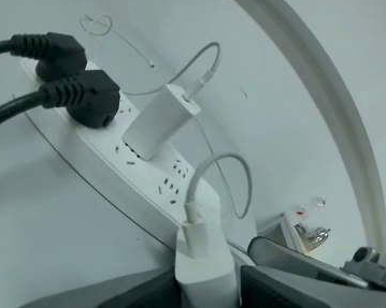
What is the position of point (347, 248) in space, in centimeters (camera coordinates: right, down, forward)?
(145.0, 81.2, 93.7)

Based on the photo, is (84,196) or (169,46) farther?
(169,46)

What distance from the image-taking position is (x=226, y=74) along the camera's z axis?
3.346ft

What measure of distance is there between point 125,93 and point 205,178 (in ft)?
0.657

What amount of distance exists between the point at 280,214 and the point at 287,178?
297 millimetres

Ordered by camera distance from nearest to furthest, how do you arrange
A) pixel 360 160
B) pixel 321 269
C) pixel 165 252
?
pixel 321 269, pixel 165 252, pixel 360 160

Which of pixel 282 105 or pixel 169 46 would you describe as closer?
pixel 282 105

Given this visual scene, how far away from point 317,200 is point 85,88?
1.365 meters

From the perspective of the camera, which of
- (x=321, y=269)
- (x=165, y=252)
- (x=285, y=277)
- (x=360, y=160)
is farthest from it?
(x=360, y=160)

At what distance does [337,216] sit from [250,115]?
107.6 cm

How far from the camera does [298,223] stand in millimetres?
989

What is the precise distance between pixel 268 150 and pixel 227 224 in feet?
3.026

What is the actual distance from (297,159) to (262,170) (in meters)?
0.261

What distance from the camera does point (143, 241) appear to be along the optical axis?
4.38 inches

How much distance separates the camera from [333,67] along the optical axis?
0.717m

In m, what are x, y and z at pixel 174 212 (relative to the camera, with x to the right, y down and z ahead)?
(-0.015, 0.045, 0.119)

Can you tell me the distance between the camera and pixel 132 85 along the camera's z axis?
0.316 m

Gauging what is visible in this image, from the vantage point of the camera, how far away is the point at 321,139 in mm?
912

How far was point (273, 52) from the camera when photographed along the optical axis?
0.919 metres

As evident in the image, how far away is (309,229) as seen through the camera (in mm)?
1016

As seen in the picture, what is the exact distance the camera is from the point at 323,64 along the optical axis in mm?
785

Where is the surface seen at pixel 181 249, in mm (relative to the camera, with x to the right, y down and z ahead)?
(-9, 58, 88)

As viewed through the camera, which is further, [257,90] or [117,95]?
[257,90]
